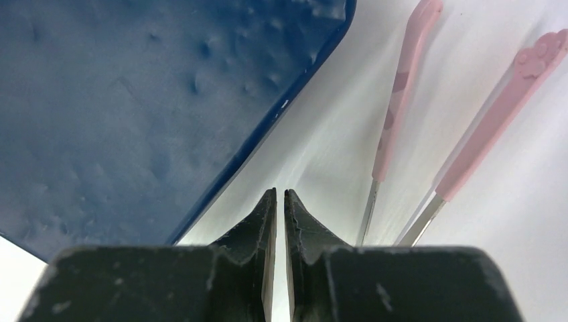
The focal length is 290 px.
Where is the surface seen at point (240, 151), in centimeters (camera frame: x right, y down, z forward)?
(-1.8, -0.4, 12.0)

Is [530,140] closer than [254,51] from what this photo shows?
No

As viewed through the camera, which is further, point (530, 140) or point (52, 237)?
point (530, 140)

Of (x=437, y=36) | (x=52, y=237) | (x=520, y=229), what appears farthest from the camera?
(x=520, y=229)

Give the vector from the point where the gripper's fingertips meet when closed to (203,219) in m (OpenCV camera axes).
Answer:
(-0.052, 0.021, 0.044)

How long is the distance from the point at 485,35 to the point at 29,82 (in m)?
0.219

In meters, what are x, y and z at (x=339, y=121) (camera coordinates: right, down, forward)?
(0.034, -0.024, 0.173)

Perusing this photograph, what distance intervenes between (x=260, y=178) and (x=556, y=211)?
0.608 feet

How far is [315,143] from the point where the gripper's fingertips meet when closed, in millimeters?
45

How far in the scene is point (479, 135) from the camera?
16.0 cm

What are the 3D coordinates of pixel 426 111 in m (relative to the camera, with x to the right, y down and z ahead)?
(0.084, -0.029, 0.168)

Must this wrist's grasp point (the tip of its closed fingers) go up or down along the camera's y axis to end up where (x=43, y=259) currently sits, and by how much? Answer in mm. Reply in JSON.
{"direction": "down", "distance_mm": 28}

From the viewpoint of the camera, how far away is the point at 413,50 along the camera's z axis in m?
0.142

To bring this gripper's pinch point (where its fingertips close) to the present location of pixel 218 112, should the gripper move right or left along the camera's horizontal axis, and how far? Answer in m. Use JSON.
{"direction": "left", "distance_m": 0.024}

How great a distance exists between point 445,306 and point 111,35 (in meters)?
0.130

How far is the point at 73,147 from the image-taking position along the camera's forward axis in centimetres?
11.9

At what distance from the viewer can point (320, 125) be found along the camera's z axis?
17.4cm

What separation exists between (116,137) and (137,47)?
1.45 inches

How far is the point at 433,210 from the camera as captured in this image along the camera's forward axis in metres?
0.175

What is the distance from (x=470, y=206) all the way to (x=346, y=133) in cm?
9.1

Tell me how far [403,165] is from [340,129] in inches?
1.76

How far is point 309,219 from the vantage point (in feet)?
0.328

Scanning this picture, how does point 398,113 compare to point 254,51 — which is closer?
point 254,51

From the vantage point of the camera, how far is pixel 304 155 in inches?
7.07

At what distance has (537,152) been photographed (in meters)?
0.170

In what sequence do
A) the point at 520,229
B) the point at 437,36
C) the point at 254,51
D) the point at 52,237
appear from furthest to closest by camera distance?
the point at 520,229
the point at 437,36
the point at 52,237
the point at 254,51

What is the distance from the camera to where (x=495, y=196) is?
0.178 metres
